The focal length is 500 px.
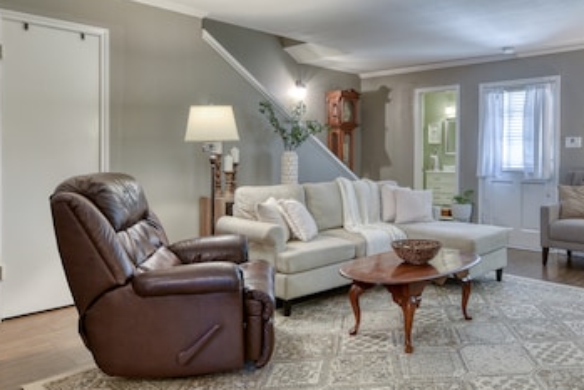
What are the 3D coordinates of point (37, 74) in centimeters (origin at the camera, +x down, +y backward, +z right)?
(-88, -365, -181)

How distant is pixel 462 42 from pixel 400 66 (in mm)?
1597

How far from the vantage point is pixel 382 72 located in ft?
24.1

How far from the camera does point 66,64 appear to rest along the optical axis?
3.78 meters

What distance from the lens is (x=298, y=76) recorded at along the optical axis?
20.4 ft

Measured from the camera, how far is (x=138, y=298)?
2.49 meters

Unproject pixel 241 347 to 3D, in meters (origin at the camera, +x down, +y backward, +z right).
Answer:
(0.75, -2.59, -0.24)

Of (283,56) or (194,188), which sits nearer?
(194,188)

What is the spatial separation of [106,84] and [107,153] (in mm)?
540

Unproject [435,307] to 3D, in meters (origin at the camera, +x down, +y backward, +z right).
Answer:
(0.81, -3.65, 1.06)

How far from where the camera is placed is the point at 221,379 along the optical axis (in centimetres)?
260

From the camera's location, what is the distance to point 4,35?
348cm

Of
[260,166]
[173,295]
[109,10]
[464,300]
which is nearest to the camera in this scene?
[173,295]

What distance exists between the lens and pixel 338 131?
6.95 m

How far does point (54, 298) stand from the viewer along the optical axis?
3.90 meters

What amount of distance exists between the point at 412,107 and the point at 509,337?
180 inches

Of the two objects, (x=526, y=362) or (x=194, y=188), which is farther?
(x=194, y=188)

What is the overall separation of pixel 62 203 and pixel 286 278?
158cm

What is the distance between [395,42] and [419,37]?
0.34m

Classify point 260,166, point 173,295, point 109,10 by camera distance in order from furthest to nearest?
point 260,166
point 109,10
point 173,295

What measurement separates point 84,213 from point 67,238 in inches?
6.1

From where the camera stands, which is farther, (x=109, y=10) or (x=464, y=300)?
(x=109, y=10)

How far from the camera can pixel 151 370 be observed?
8.36 ft
